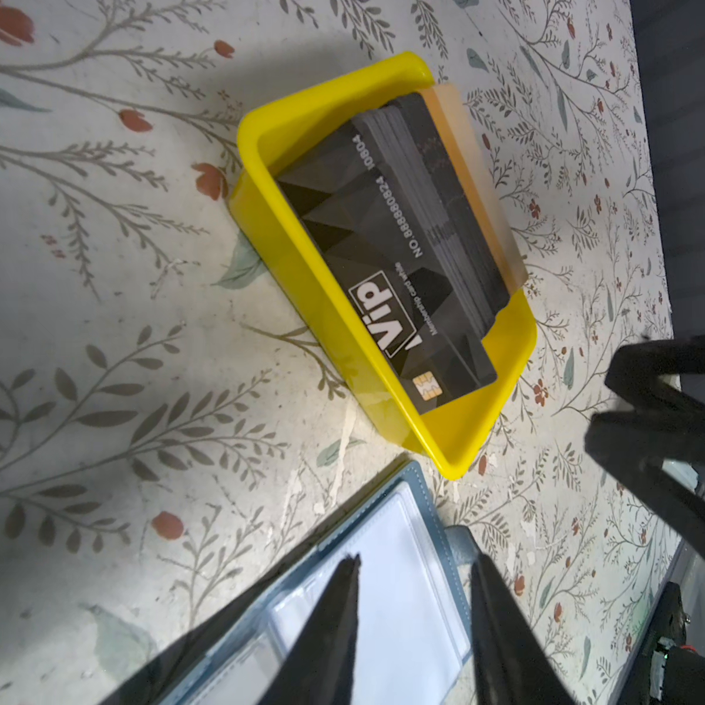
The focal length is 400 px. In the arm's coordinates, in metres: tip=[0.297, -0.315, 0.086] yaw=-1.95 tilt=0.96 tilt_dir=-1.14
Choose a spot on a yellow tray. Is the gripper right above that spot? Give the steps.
Yellow tray: at (285, 128)
Going straight down, the gripper lands at: (279, 525)
Gap right in the picture: about -0.025 m
Gap up in the picture: about 0.114 m
Picture right, in the arm's axes = (cos(yaw), sin(yaw)) = (cos(-1.95), sin(-1.95)) = (-0.370, -0.929)
Picture up, in the arm's axes = (-sin(yaw), cos(yaw)) = (0.929, -0.370)
Move = gap right * picture right + gap up * picture up = -0.025 * (-0.370, -0.929) + 0.114 * (0.929, -0.370) = (0.115, -0.019) m
New position = tip + move = (0.297, -0.315) + (0.115, -0.019) = (0.412, -0.334) m
Distance to move = sqrt(0.115^2 + (-0.019)^2) = 0.117 m
Lined up (within 0.02 m)? 0.117 >= 0.02, so no
